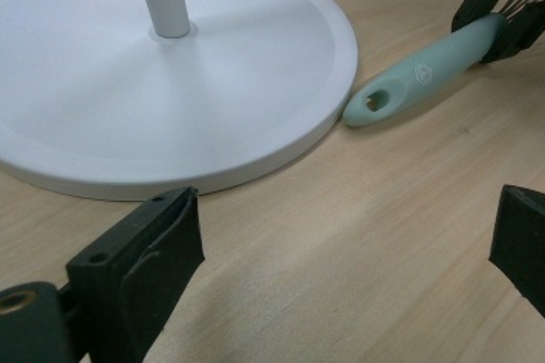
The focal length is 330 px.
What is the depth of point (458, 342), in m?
0.117
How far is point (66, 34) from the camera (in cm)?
16.9
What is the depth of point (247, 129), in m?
0.148
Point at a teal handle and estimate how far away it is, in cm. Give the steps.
Position in the image: (414, 78)
Opposite edges: (415, 53), (435, 89)
Apparent size = √((435 - 415)² + (89 - 53)²) = 41 px
Actual size ≈ 2.1 cm
Distance = focal length × actual size / apparent size = 330 × 2.1 / 41 = 16.9 cm
